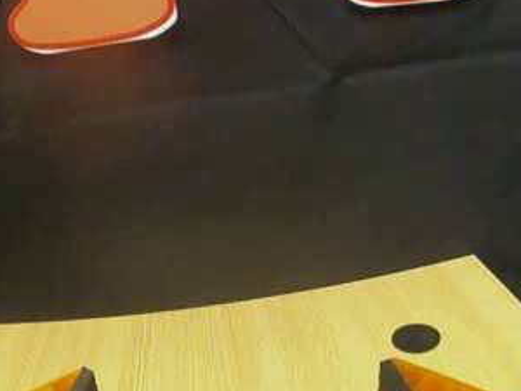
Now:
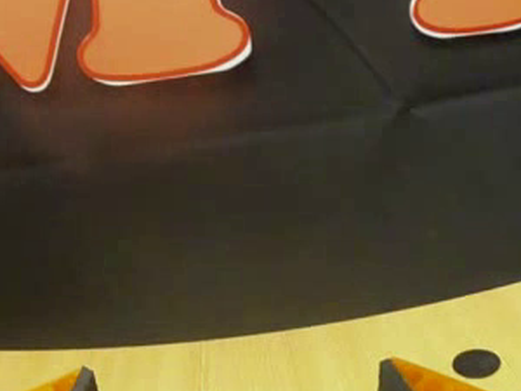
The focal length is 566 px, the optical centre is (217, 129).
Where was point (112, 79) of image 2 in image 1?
[41, 47]
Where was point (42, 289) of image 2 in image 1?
out of view
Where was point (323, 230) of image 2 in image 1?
[257, 200]
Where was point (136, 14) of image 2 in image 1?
out of view
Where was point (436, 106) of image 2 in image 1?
[368, 76]
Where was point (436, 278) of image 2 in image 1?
[375, 251]
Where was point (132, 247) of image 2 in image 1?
[67, 218]
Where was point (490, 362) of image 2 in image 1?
[430, 337]
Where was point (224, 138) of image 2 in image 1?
[154, 107]
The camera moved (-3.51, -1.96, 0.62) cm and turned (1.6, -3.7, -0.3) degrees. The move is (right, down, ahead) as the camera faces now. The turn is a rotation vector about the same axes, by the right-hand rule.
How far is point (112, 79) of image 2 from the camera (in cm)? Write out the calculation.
Same point in image 1: (41, 47)
Lens distortion: too large to triangulate
Depth ≈ 53.5 cm
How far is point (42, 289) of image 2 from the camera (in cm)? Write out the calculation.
Same point in image 1: out of view, so can't triangulate
Depth ≈ 62.8 cm
